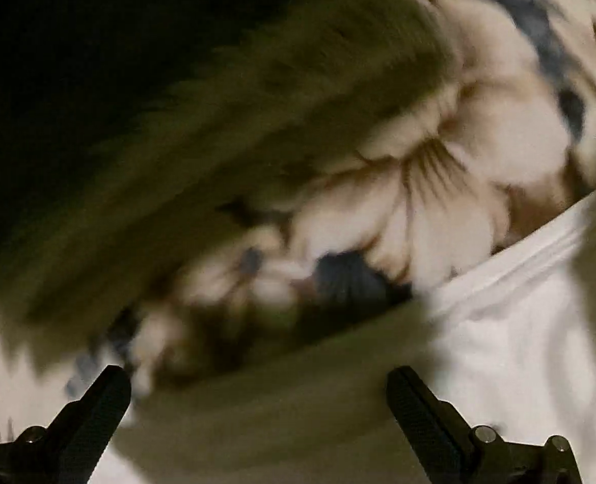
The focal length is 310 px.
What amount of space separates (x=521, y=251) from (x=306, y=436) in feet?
0.381

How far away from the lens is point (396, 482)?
101 mm

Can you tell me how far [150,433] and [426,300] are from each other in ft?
0.507

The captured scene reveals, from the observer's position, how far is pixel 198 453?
0.412ft

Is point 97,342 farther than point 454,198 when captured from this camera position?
Yes

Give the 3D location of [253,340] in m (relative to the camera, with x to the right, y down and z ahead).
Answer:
(-0.018, 0.042, 0.127)

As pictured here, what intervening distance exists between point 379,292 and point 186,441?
4.69 inches

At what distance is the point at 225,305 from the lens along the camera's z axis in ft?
0.432

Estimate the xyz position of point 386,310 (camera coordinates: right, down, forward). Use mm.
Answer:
(35, 25, 115)

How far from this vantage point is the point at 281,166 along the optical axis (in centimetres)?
13.0

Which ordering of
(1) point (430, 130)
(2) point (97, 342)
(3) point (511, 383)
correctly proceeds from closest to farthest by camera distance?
(3) point (511, 383) < (1) point (430, 130) < (2) point (97, 342)

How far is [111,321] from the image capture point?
14.8cm

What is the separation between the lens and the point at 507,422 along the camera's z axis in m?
0.090

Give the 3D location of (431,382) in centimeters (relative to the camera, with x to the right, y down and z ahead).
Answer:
(5.4, 5.2, 10.5)

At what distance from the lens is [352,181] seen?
125 millimetres

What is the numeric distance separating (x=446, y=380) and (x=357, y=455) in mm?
49

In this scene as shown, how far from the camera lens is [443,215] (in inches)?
4.48

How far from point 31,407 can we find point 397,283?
0.296 meters

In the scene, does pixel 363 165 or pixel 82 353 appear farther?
pixel 82 353

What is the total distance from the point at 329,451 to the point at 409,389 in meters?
0.049

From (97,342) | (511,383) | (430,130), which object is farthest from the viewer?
(97,342)

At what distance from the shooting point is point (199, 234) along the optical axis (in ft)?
0.455

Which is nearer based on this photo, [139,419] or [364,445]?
[364,445]
